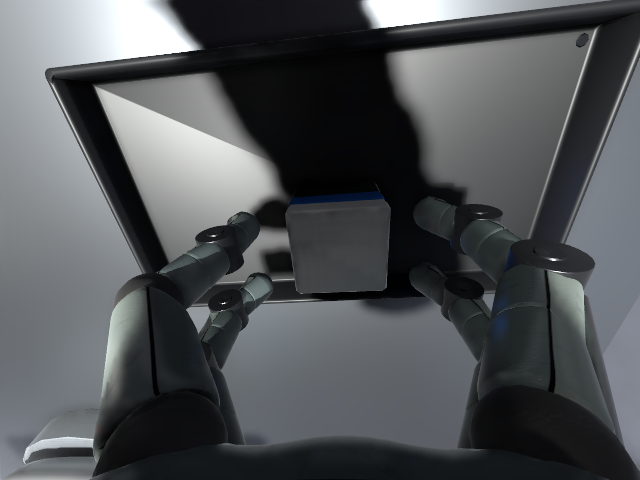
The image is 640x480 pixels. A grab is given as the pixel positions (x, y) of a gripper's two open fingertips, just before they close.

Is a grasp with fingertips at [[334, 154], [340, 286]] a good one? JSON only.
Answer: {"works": true}

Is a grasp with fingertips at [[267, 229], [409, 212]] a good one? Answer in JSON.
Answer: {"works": true}

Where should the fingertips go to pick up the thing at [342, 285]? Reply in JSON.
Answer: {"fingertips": [[278, 232], [398, 225]]}

